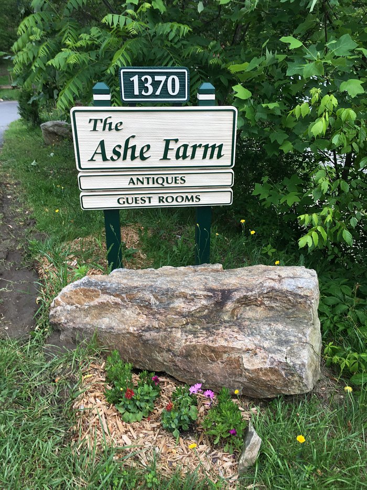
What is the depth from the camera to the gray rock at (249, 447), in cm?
218.8
